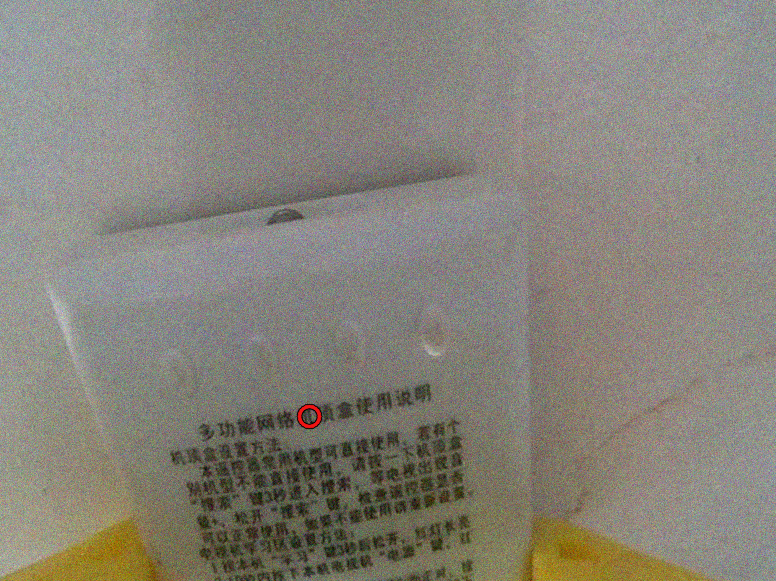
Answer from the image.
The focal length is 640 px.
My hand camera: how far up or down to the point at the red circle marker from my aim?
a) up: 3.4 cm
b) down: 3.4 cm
a
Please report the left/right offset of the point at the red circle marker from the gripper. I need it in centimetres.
left: 0.5 cm
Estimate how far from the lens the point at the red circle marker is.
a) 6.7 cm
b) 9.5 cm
a
